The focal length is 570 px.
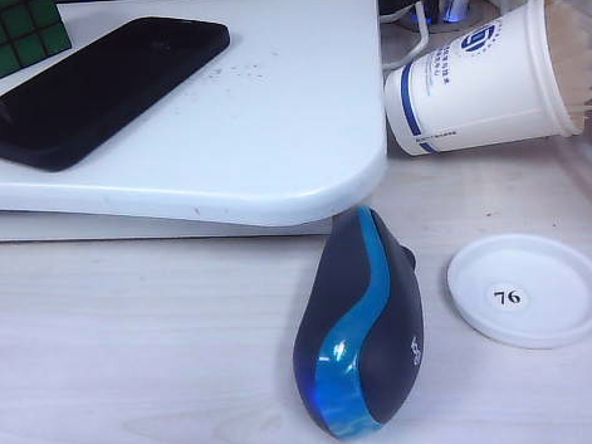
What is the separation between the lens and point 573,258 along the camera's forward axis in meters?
0.281

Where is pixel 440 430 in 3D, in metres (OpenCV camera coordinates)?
(0.056, 0.082, 0.223)

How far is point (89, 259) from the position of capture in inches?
12.52

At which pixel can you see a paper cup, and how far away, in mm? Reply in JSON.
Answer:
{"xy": [482, 74], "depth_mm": 297}

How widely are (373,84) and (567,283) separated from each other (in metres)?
0.141

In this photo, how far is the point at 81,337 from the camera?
0.276 meters

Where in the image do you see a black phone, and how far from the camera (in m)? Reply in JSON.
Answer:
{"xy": [93, 86], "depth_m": 0.328}

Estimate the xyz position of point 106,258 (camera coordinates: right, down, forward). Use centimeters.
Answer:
(-10.6, 2.0, 31.8)

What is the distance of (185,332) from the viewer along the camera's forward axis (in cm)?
27.2

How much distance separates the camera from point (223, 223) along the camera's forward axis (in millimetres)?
296

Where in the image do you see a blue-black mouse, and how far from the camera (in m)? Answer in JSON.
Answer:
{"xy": [362, 326], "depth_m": 0.200}

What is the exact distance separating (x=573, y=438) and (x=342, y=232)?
11.7cm

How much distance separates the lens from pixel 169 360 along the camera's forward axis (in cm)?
26.0

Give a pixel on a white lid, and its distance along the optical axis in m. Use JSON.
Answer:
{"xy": [528, 291], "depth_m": 0.274}

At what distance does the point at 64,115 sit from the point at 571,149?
296mm

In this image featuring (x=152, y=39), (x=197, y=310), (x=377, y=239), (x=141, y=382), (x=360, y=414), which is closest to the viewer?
(x=360, y=414)

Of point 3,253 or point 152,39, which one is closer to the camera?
point 3,253

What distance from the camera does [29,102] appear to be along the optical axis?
0.321 m

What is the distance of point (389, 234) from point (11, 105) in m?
0.226

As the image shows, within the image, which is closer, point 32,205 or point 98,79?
point 32,205

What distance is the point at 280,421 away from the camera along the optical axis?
0.232 m
